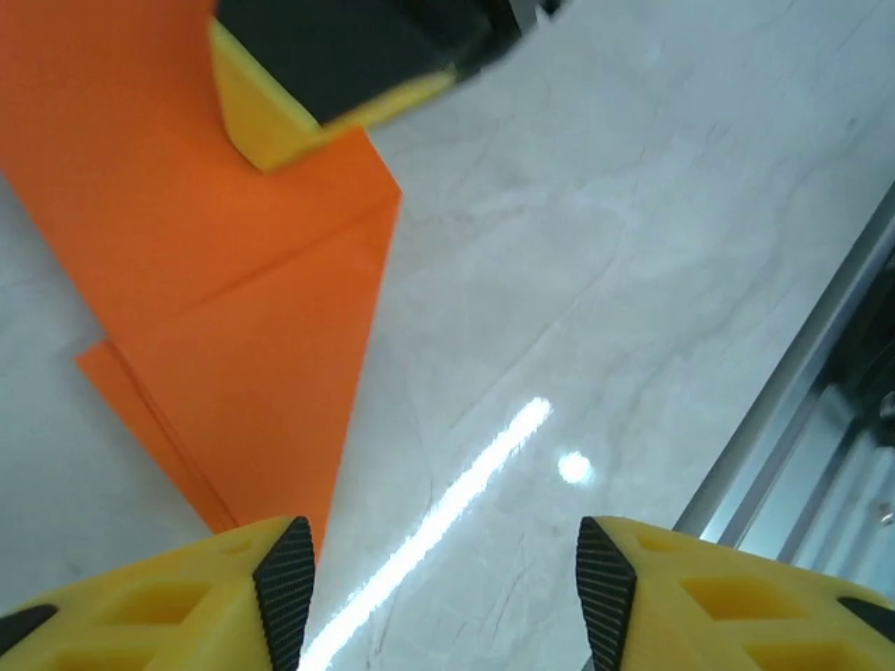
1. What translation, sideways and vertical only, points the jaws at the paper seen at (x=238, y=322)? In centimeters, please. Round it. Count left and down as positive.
(+6, -1)
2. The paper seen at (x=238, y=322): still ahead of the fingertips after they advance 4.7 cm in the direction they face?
Yes.
